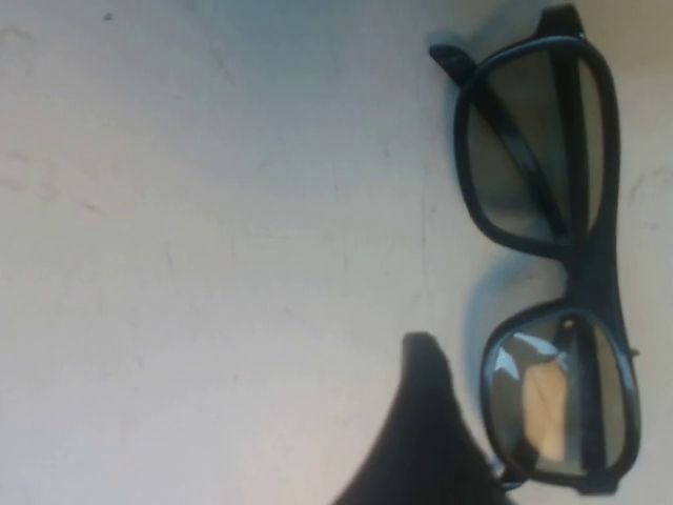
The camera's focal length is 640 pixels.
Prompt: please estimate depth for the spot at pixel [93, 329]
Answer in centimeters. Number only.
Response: 20.9

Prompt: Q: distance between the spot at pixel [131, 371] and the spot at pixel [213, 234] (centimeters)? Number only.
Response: 5.3

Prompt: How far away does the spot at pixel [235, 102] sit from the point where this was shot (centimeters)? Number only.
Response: 20.5

